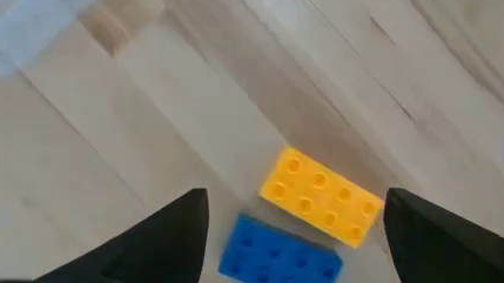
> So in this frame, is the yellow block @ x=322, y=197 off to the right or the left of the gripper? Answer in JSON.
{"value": "right"}
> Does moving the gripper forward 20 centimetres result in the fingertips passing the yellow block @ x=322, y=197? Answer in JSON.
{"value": true}
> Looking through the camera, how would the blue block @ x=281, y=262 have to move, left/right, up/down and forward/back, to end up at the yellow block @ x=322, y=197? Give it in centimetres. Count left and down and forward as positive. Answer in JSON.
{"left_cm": -2.3, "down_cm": -3.6, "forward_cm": 0.0}
